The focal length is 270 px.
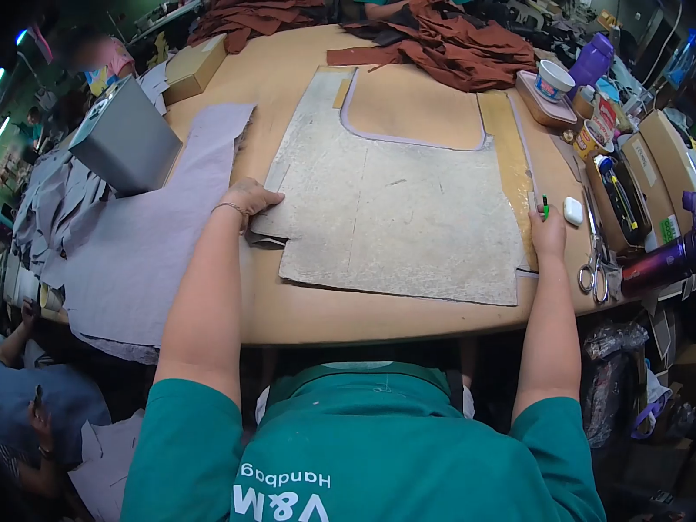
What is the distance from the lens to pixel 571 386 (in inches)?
8.34

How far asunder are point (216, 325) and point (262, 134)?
39.0 centimetres

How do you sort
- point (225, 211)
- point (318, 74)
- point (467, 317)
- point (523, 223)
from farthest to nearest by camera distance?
point (318, 74) > point (523, 223) > point (467, 317) > point (225, 211)

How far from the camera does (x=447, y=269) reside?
35.9 centimetres

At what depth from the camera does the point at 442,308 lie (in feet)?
1.121

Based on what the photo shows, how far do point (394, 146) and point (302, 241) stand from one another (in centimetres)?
22.6

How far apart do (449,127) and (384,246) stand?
0.925 ft

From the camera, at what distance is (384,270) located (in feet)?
1.197

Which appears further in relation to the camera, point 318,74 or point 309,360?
point 318,74

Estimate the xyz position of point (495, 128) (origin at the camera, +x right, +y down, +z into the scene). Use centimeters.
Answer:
(29.7, -27.4, 43.7)

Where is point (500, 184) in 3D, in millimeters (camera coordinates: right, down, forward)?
(261, -134, 397)

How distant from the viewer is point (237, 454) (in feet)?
0.480

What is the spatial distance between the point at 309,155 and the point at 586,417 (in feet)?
2.668

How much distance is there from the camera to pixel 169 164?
17.80 inches

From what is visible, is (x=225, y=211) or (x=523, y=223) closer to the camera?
(x=225, y=211)

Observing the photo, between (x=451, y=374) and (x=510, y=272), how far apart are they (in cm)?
19.4

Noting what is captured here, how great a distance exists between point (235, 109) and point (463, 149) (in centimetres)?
45.5

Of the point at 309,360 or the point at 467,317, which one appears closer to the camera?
the point at 467,317

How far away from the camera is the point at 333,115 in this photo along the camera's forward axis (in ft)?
1.472

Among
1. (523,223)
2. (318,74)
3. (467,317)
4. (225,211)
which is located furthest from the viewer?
(318,74)

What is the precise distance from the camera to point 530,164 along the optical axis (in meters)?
0.408

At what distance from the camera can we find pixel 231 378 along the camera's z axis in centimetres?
22.5

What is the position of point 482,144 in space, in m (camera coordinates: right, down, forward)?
(0.249, -0.221, 0.425)
